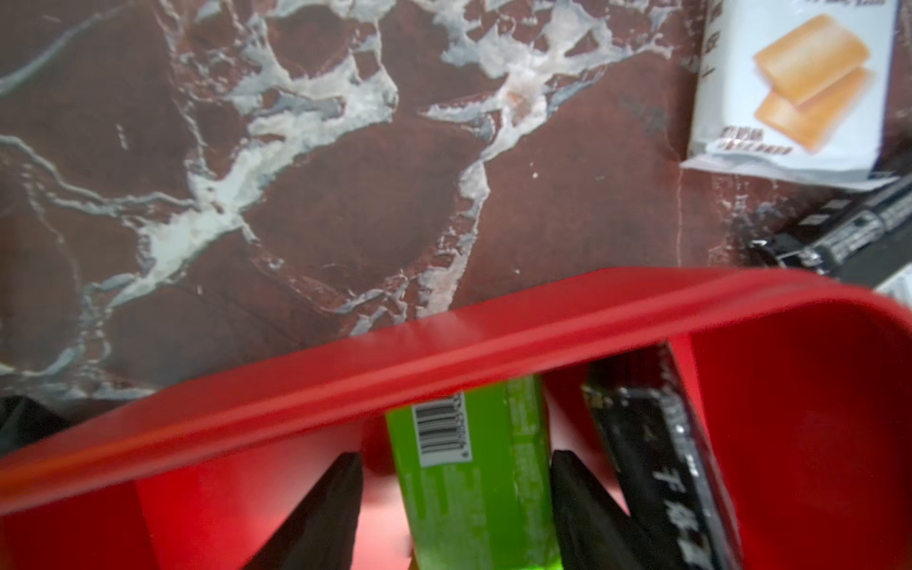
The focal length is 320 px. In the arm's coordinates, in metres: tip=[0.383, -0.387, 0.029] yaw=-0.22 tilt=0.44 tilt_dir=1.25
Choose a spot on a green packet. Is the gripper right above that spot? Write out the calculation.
Green packet: at (470, 440)
Where the gripper would land: (454, 464)
Error right in the picture: about 0.003 m
Error up in the picture: about 0.013 m
Picture right, in the arm's axes = (cos(yaw), sin(yaw)) = (cos(-0.22), sin(-0.22)) = (0.976, -0.218)
Picture up, in the arm's axes = (-sin(yaw), cos(yaw)) = (0.218, 0.976)
Move = error right * picture right + error up * picture up = 0.003 * (0.976, -0.218) + 0.013 * (0.218, 0.976) = (0.006, 0.012) m
New position = tip + move = (0.383, -0.387) + (0.006, 0.012) = (0.389, -0.375) m
Length of the move = sqrt(0.006^2 + 0.012^2) = 0.013 m
Lined up (within 0.02 m)? 0.013 < 0.02, so yes
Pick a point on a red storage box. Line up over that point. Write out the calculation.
Red storage box: at (809, 341)
Where the gripper would land: (454, 464)
Error right in the picture: about 0.068 m
Error up in the picture: about 0.041 m
Picture right, in the arm's axes = (cos(yaw), sin(yaw)) = (cos(-0.22), sin(-0.22)) = (0.976, -0.218)
Picture up, in the arm's axes = (-sin(yaw), cos(yaw)) = (0.218, 0.976)
Move = error right * picture right + error up * picture up = 0.068 * (0.976, -0.218) + 0.041 * (0.218, 0.976) = (0.075, 0.025) m
New position = tip + move = (0.383, -0.387) + (0.075, 0.025) = (0.458, -0.362) m
Length of the move = sqrt(0.075^2 + 0.025^2) = 0.079 m
Lined up to begin with (within 0.02 m)? 0.079 >= 0.02, so no
